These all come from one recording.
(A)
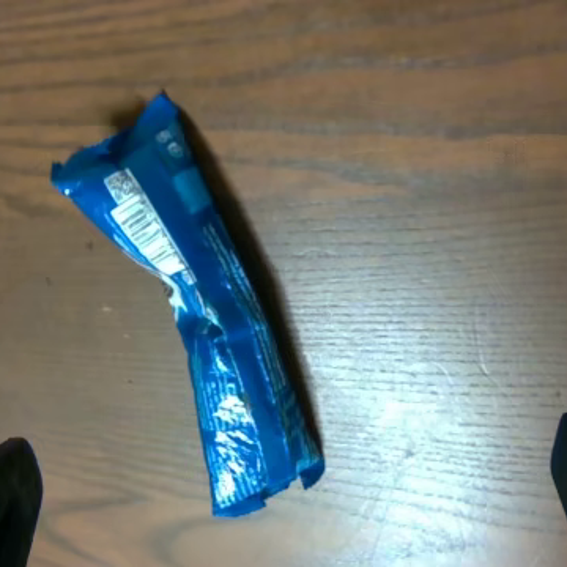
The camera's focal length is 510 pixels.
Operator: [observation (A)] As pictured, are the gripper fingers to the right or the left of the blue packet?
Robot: Right.
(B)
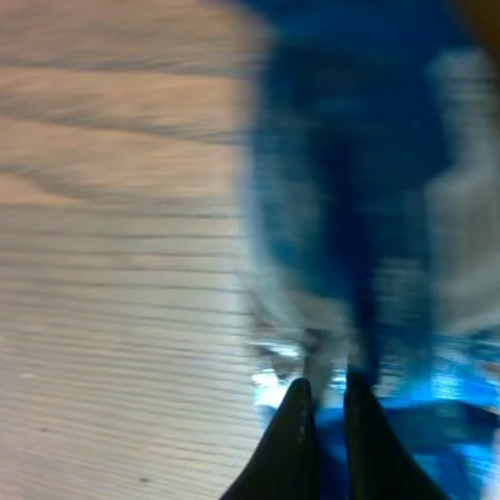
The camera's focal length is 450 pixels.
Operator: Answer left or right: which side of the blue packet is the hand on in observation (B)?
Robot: Left.
